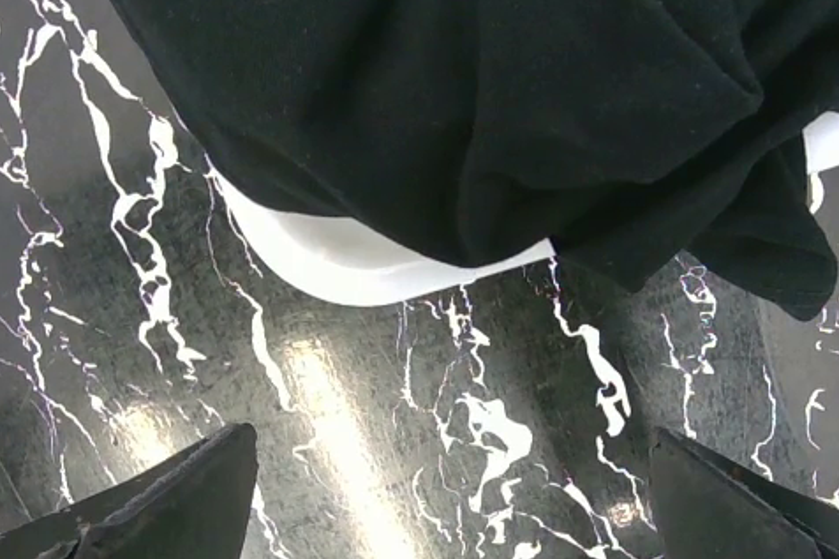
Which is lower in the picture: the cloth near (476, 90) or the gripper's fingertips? the gripper's fingertips
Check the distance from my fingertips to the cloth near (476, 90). 73 millimetres
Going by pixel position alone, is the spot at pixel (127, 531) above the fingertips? no
